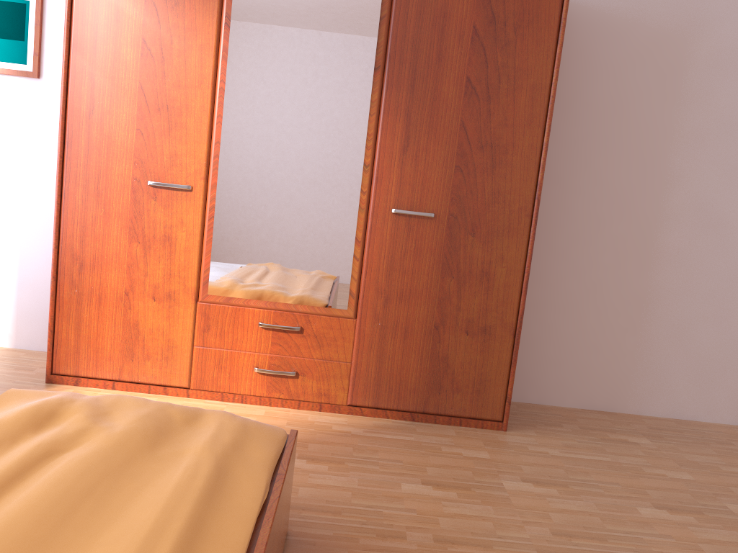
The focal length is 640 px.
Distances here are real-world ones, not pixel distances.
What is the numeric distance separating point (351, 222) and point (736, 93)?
2.01 meters

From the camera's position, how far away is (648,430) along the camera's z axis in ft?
9.99

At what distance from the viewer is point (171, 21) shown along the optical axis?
258cm

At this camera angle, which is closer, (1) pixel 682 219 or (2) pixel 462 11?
(2) pixel 462 11

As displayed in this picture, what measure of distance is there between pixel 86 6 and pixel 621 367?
2.96m

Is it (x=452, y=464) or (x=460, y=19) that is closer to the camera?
(x=452, y=464)

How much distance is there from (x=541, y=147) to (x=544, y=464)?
128 centimetres

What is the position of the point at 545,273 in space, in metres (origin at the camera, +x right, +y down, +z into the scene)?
(0.88, -0.01, 3.19)

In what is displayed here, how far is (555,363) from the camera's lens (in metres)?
3.25

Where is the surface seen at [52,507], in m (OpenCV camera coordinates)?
(-0.56, 0.41, 1.14)

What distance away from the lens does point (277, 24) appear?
258 centimetres

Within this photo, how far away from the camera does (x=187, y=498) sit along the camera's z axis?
1.23 metres

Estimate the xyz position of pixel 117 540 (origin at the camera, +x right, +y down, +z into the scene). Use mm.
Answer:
(-424, 446, 1080)

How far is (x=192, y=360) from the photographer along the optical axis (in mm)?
2762

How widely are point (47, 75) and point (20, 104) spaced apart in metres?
0.19

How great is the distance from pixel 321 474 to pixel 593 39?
7.75 ft

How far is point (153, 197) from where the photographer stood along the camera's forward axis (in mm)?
2668

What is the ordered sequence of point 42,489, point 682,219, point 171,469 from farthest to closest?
1. point 682,219
2. point 171,469
3. point 42,489

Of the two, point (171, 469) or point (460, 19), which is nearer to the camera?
point (171, 469)

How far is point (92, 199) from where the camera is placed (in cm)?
267

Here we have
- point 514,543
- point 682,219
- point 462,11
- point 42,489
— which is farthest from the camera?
point 682,219

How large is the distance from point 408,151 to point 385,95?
0.25 meters

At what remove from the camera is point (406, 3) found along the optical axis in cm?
258
